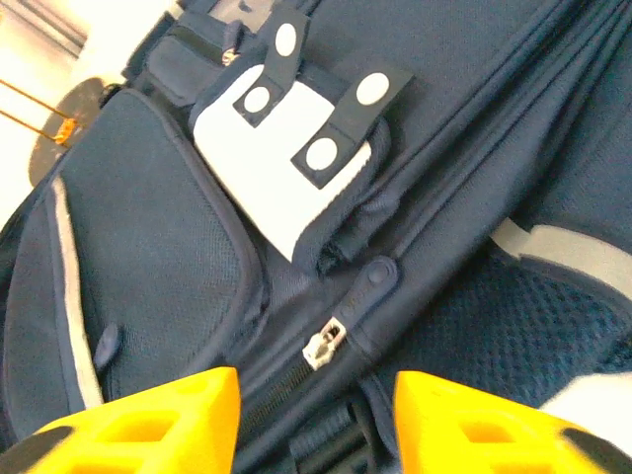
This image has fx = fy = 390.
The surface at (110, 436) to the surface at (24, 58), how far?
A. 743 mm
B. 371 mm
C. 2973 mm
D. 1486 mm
A.
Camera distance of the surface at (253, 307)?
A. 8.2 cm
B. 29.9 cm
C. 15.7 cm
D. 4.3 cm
C.
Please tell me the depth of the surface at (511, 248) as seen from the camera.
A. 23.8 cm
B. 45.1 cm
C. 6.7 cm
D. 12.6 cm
D.
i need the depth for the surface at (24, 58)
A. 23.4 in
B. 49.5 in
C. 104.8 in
A.
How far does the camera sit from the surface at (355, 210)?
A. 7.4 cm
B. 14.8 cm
B.
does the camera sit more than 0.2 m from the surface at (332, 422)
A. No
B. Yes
A.
